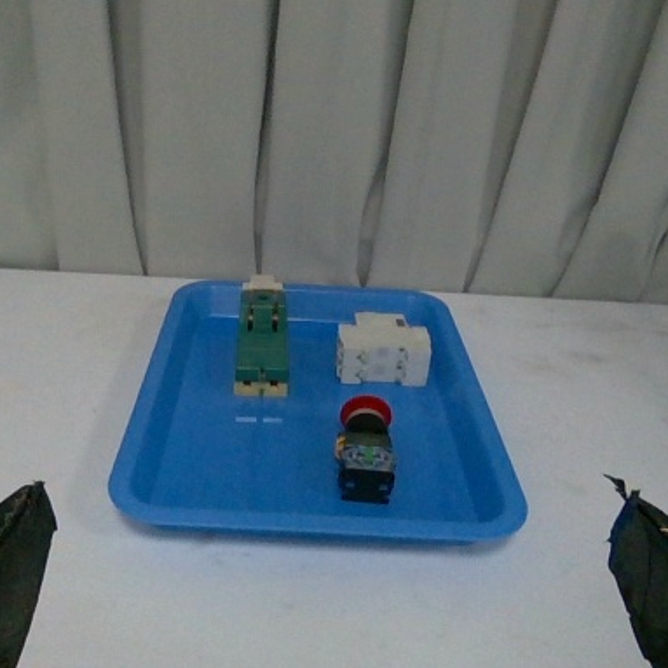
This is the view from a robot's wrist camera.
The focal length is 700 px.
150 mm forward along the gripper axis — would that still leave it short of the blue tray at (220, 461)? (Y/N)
Y
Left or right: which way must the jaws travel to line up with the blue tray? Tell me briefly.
My answer: left.
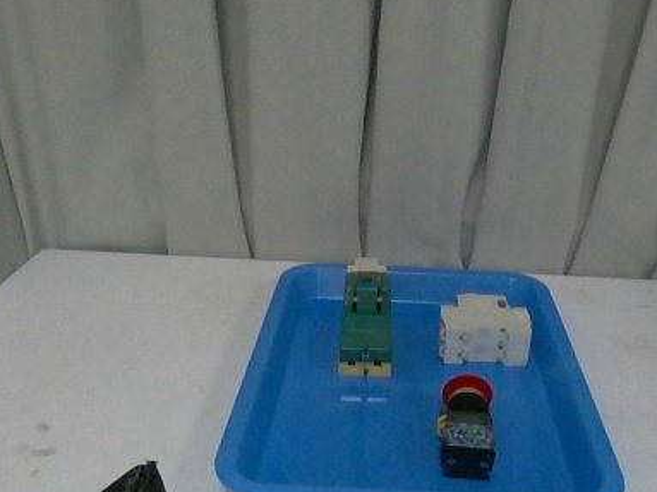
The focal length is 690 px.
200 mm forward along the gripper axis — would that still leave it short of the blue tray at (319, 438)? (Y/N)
Y
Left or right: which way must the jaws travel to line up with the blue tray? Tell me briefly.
My answer: left.
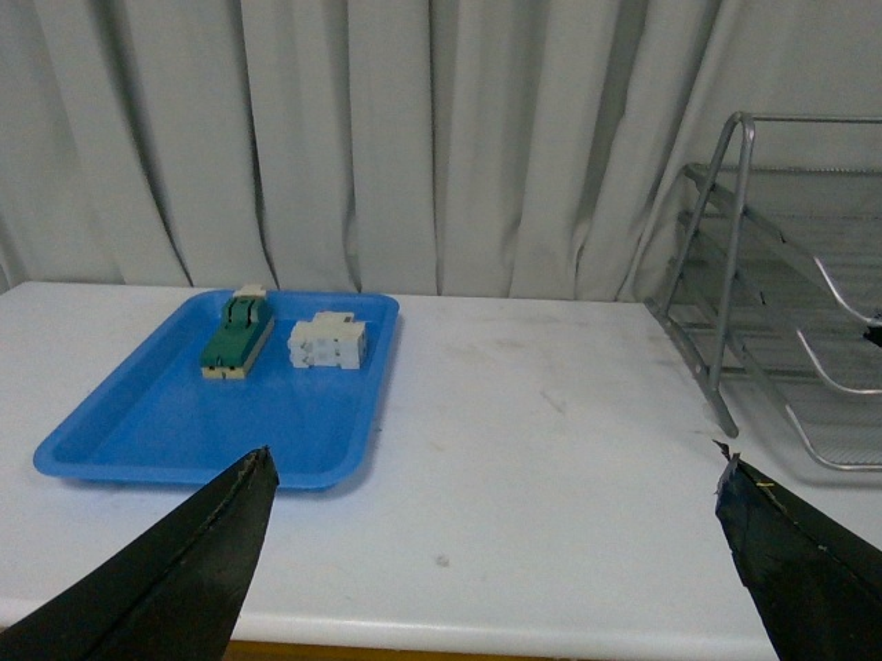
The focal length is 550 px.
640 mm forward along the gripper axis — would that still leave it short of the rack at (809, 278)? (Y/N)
N
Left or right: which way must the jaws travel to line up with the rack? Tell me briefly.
My answer: right.
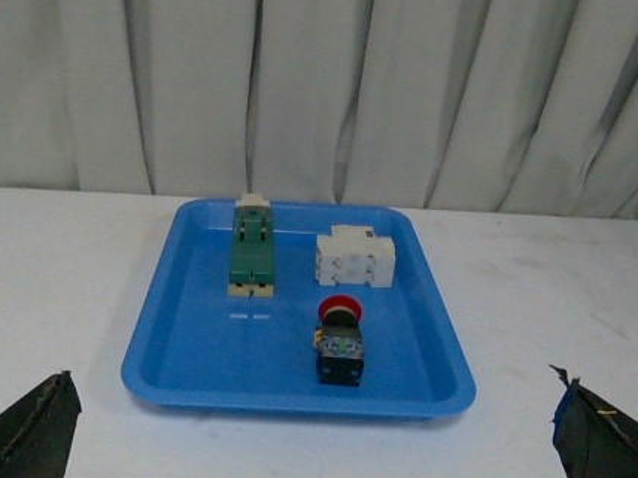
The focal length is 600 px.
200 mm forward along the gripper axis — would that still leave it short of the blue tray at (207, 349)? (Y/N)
Y
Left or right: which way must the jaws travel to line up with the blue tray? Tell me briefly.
My answer: left.
